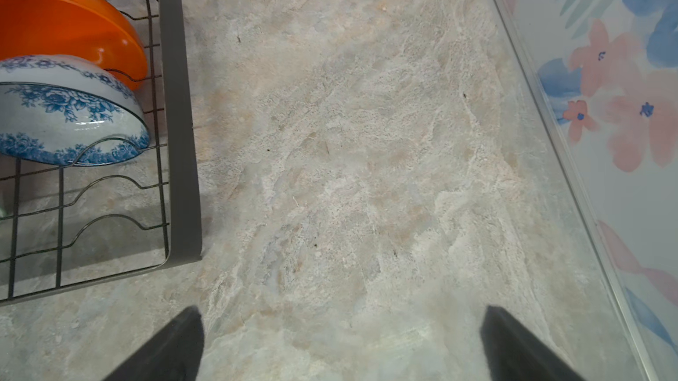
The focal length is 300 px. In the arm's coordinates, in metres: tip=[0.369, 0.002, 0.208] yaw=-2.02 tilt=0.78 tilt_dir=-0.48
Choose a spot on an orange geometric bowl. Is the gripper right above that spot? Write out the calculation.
Orange geometric bowl: pixel (36, 16)
Spot straight below the gripper: (341, 279)
Gap right in the image ≈ -0.262 m
Gap up in the image ≈ 0.198 m
Image right, in the arm's axes = (cos(yaw), sin(yaw)) = (cos(-2.02), sin(-2.02)) = (-0.434, -0.901)
Image up, in the arm's axes = (-sin(yaw), cos(yaw)) = (0.901, -0.434)
Move = gap right × image right + gap up × image up = -0.262 × (-0.434, -0.901) + 0.198 × (0.901, -0.434) = (0.292, 0.150) m
Target = tip + move = (0.369, 0.002) + (0.292, 0.150) = (0.661, 0.152) m
Length of the move = √(0.292² + 0.150²) = 0.328 m
Lined up (within 0.02 m)? 0.328 ≥ 0.02, so no
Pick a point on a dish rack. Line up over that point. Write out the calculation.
Dish rack: pixel (30, 257)
Spot straight below the gripper: (341, 279)
Gap right in the image ≈ -0.297 m
Gap up in the image ≈ 0.015 m
Image right, in the arm's axes = (cos(yaw), sin(yaw)) = (cos(-2.02), sin(-2.02)) = (-0.434, -0.901)
Image up, in the arm's axes = (-sin(yaw), cos(yaw)) = (0.901, -0.434)
Move = gap right × image right + gap up × image up = -0.297 × (-0.434, -0.901) + 0.015 × (0.901, -0.434) = (0.142, 0.261) m
Target = tip + move = (0.369, 0.002) + (0.142, 0.261) = (0.511, 0.263) m
Length of the move = √(0.142² + 0.261²) = 0.297 m
Lined up to begin with (within 0.02 m)? 0.297 ≥ 0.02, so no
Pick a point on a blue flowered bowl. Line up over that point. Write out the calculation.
Blue flowered bowl: pixel (39, 107)
Spot straight below the gripper: (341, 279)
Gap right in the image ≈ -0.273 m
Gap up in the image ≈ 0.135 m
Image right, in the arm's axes = (cos(yaw), sin(yaw)) = (cos(-2.02), sin(-2.02)) = (-0.434, -0.901)
Image up, in the arm's axes = (-sin(yaw), cos(yaw)) = (0.901, -0.434)
Move = gap right × image right + gap up × image up = -0.273 × (-0.434, -0.901) + 0.135 × (0.901, -0.434) = (0.240, 0.187) m
Target = tip + move = (0.369, 0.002) + (0.240, 0.187) = (0.609, 0.189) m
Length of the move = √(0.240² + 0.187²) = 0.304 m
Lined up to begin with (within 0.02 m)? 0.304 ≥ 0.02, so no
